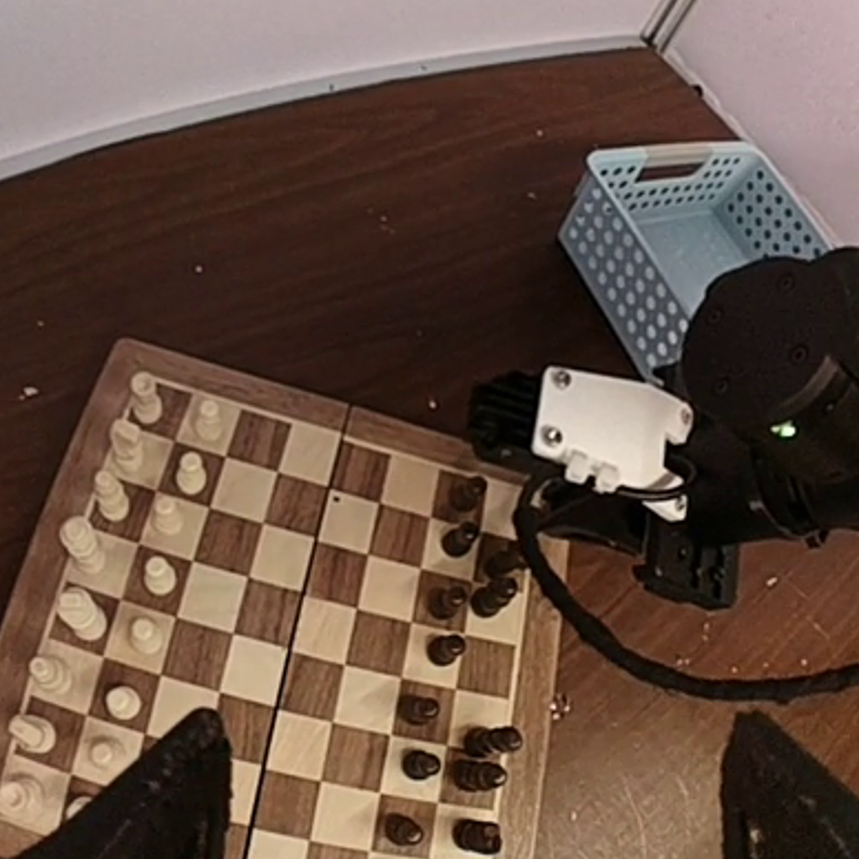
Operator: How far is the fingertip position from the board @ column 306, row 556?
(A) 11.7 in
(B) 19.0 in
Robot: (A)
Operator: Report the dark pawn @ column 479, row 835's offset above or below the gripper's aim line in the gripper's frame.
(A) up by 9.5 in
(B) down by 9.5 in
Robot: (B)
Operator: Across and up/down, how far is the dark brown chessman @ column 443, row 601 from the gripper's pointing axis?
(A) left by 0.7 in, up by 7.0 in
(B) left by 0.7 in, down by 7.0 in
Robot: (B)
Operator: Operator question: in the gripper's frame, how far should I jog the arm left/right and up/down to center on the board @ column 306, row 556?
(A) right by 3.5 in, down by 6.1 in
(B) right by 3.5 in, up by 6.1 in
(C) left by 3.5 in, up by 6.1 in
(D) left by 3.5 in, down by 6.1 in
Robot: (D)
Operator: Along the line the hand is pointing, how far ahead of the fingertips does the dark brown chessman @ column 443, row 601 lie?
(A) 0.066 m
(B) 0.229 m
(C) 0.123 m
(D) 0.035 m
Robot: (B)
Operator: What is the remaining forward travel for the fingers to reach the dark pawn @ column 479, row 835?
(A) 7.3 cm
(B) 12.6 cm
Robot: (B)
